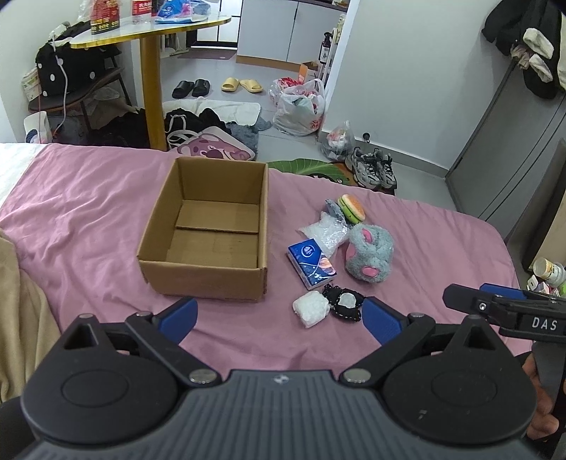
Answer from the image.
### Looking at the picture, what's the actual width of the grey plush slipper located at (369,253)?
approximately 7.3 cm

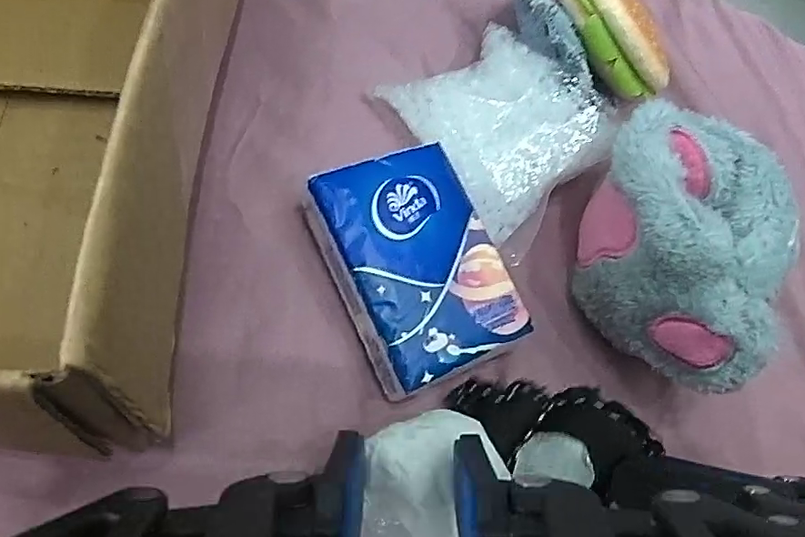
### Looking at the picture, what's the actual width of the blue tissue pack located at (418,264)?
approximately 5.0 cm

